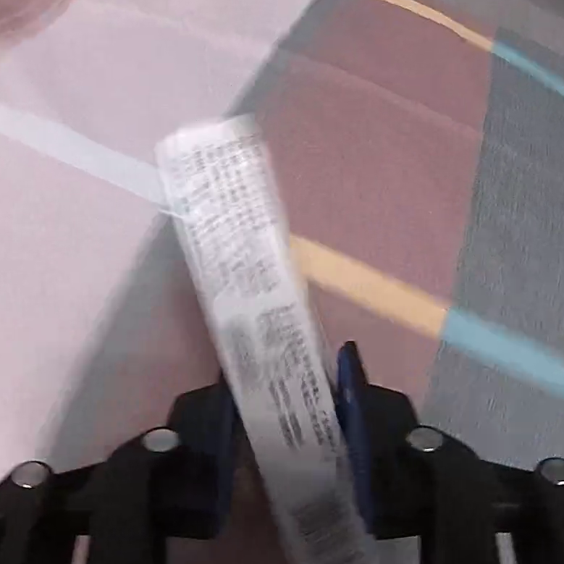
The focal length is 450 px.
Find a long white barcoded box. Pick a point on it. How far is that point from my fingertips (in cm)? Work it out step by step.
Where the fingertips would meet: pixel (300, 366), depth ≈ 12.9 cm
Long white barcoded box: pixel (214, 166), depth ≈ 9.9 cm
Forward = object depth − fingertip depth = 9.9 − 12.9 = -3.0 cm
Right of the fingertips ≈ -2.0 cm
Down from the fingertips ≈ -5.4 cm
Total distance = √(forward² + right² + down²) = √((-3.0)² + (-2.0)² + (-5.4)²) = 6.5 cm
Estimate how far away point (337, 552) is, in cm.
9.4
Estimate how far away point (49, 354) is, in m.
0.139
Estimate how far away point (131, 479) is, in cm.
6.2
